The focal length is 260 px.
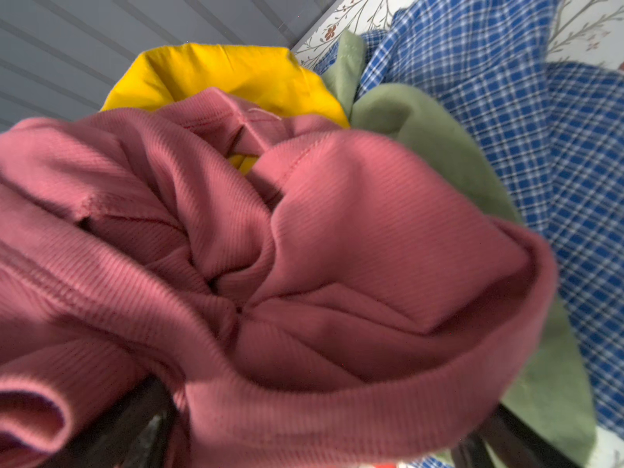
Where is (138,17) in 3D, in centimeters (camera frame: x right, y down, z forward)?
(-21.2, -24.9, 31.4)

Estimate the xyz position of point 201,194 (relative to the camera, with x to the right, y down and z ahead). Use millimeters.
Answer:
(-41, -14, 96)

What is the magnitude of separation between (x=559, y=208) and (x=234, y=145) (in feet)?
0.534

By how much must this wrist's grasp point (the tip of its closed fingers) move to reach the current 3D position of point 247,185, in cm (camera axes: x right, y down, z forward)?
(-2.3, -6.6, 0.3)

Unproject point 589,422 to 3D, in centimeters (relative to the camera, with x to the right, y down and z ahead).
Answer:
(11.0, 7.0, 10.6)

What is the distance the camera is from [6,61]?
330mm

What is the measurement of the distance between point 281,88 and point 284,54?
2.6cm

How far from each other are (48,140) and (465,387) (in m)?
0.146

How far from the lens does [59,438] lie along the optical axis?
0.058 metres

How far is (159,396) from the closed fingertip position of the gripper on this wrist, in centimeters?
4.7

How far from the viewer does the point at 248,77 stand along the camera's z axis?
6.95 inches

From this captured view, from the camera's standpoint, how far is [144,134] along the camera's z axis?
3.90 inches

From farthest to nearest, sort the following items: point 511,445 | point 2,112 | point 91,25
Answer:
point 2,112, point 91,25, point 511,445

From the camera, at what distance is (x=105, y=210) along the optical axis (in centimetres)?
8.2

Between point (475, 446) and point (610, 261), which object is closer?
point (475, 446)

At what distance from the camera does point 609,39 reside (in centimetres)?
14.7

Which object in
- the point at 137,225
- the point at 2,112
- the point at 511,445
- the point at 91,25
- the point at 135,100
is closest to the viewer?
the point at 511,445

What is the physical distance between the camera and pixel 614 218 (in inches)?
4.50

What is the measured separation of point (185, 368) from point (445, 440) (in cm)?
6.6

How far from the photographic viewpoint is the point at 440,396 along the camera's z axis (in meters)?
0.062

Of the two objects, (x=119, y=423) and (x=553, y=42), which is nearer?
(x=119, y=423)

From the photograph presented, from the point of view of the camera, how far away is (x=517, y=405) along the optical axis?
0.369ft

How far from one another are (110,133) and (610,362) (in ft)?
0.711

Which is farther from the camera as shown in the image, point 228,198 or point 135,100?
point 135,100

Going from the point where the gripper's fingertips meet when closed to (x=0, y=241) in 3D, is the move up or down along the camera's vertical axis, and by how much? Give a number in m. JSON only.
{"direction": "up", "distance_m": 0.047}

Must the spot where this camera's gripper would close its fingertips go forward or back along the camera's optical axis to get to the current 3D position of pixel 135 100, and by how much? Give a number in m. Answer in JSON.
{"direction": "forward", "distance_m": 0.057}

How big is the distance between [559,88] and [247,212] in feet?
0.583
